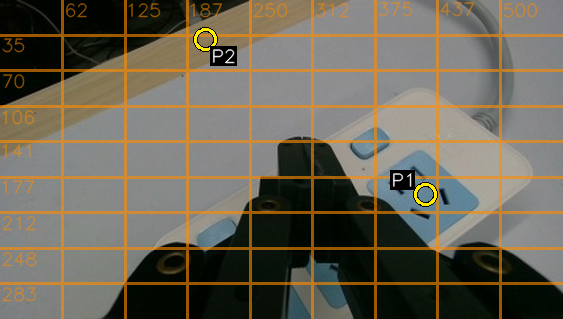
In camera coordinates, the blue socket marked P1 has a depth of 12.5cm.
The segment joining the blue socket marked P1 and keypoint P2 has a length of 25.9cm.
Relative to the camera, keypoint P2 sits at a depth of 29.3cm.
